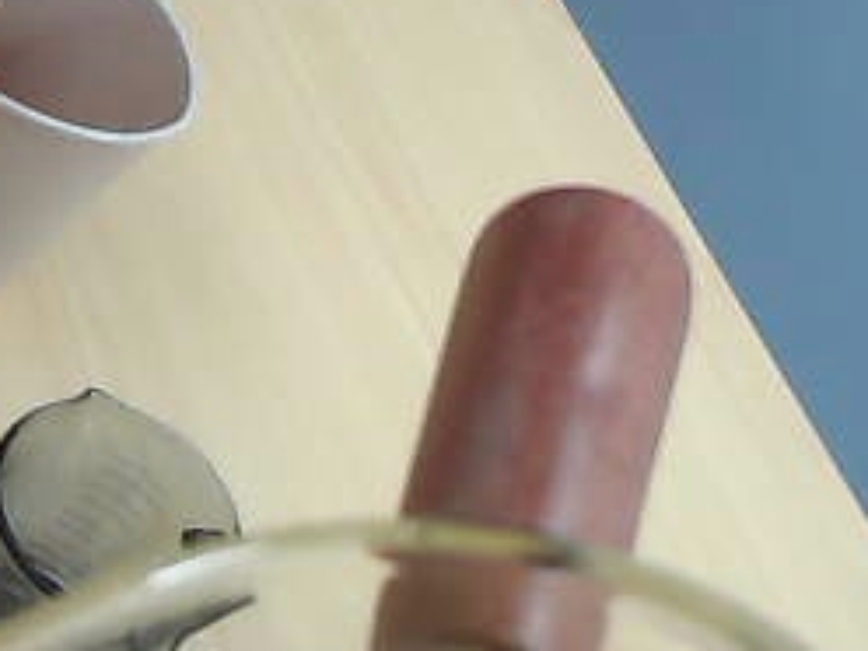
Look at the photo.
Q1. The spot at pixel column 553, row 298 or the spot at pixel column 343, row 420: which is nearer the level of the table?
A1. The spot at pixel column 343, row 420.

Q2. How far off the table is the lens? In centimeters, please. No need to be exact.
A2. About 33 centimetres.

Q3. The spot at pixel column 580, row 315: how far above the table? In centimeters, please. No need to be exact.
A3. About 27 centimetres.

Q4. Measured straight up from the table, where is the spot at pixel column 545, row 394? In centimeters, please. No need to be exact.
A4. About 27 centimetres.

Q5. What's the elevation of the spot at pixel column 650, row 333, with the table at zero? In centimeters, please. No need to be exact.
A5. About 27 centimetres.

